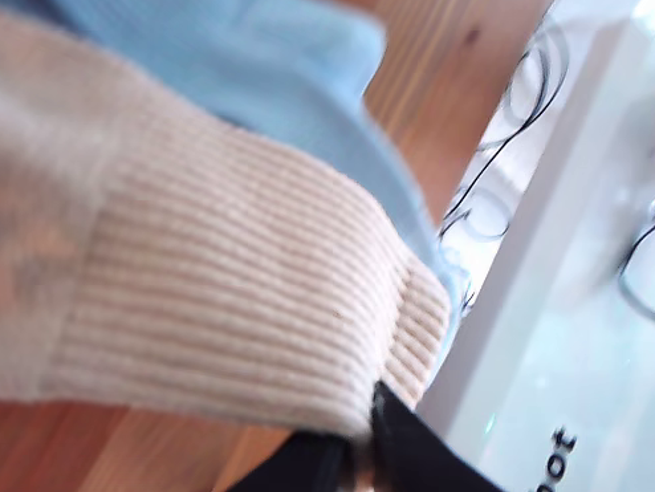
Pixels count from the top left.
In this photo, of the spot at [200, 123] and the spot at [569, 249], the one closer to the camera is the spot at [200, 123].
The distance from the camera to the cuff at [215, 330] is 10cm.
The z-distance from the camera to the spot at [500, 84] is 30cm.
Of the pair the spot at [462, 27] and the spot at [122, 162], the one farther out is the spot at [462, 27].
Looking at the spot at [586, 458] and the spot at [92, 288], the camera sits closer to the spot at [92, 288].
